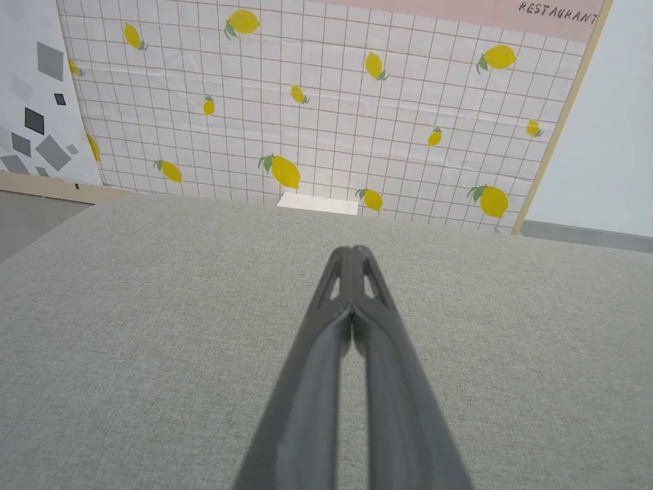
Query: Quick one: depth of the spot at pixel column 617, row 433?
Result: roughly 19.8 cm
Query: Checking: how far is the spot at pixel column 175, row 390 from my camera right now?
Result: roughly 21.1 cm
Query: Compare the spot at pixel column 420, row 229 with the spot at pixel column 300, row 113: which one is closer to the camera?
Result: the spot at pixel column 420, row 229
